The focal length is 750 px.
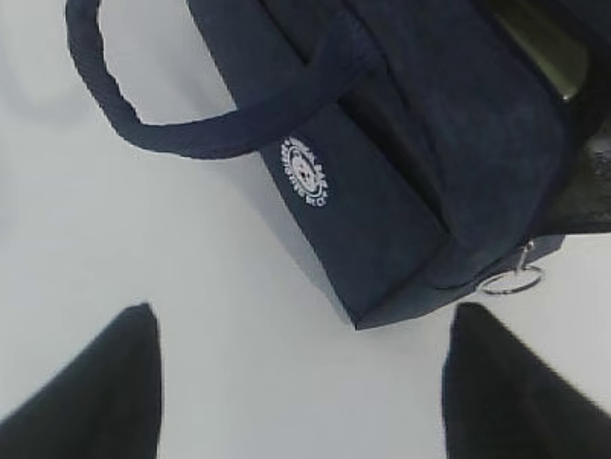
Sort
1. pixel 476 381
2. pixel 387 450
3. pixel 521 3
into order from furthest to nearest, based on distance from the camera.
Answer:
pixel 387 450
pixel 521 3
pixel 476 381

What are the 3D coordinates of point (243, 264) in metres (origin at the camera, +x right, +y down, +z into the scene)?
(-0.031, 0.017, 0.378)

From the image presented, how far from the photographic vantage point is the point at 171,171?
39.3 centimetres

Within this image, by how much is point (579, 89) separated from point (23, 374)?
0.28 metres

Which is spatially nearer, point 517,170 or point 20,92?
point 517,170

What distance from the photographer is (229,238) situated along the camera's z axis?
38.2cm

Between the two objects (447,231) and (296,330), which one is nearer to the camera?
(447,231)

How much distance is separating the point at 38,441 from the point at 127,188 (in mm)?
315

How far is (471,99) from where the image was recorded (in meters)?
0.20

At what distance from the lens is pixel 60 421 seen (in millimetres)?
86

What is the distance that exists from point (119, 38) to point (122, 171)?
82 mm

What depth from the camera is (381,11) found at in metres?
0.20

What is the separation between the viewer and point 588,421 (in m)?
0.09

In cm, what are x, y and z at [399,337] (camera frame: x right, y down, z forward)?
(4.6, 5.2, 37.2)

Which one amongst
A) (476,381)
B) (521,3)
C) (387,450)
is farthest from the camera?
(387,450)

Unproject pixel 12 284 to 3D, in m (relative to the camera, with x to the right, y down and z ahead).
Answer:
(-0.142, 0.026, 0.368)

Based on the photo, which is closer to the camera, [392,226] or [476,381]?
[476,381]

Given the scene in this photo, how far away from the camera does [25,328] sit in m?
0.36

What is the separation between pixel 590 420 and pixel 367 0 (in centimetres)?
14.5

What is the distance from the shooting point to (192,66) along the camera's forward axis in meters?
0.41

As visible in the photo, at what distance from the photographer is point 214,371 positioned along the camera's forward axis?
36.1cm

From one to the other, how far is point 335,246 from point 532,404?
226 mm

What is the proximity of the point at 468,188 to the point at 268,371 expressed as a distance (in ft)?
0.60
